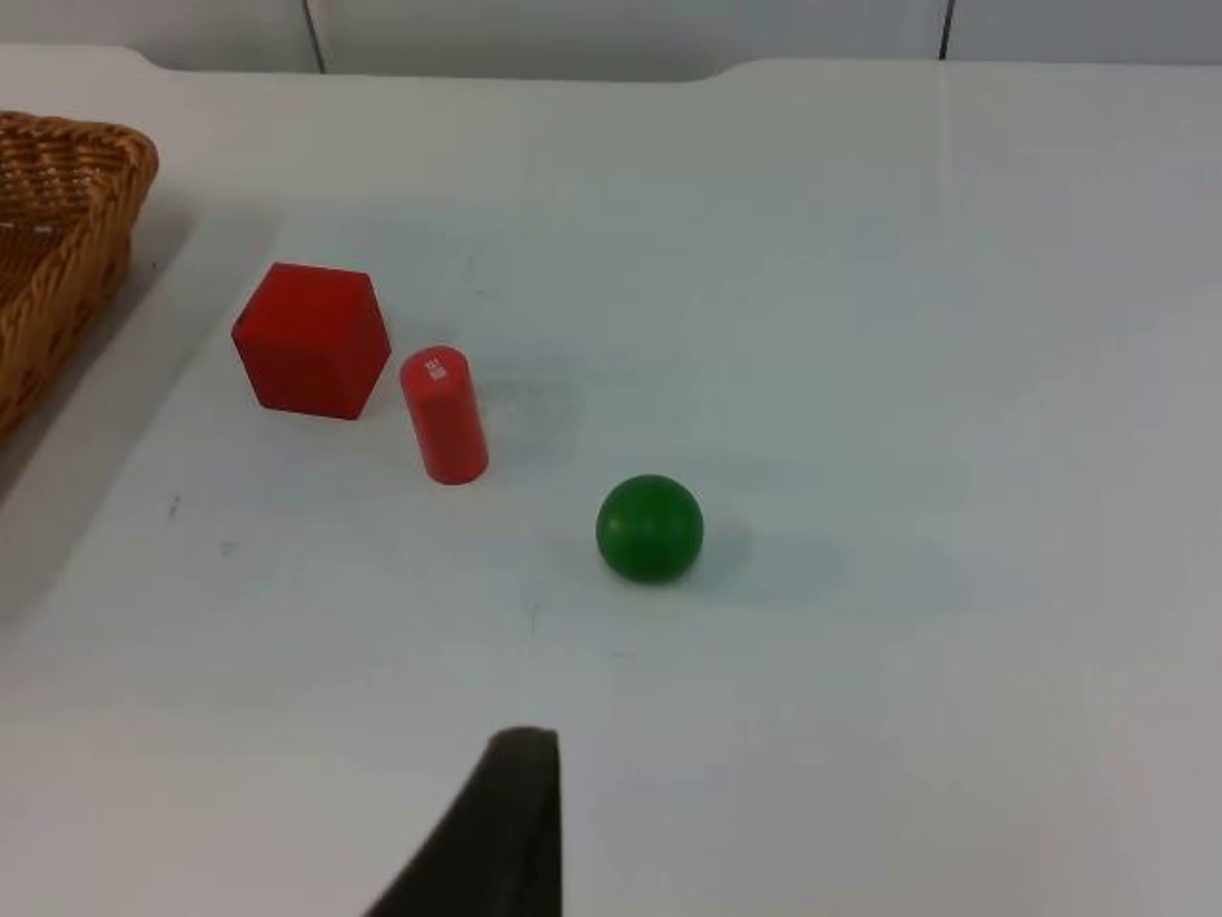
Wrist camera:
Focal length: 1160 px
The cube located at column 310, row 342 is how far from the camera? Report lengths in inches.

20.0 inches

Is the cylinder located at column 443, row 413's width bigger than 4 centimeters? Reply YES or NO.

NO

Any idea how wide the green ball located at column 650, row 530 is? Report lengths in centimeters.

4.2 centimeters

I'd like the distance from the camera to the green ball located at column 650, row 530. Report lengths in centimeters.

45.3 centimeters

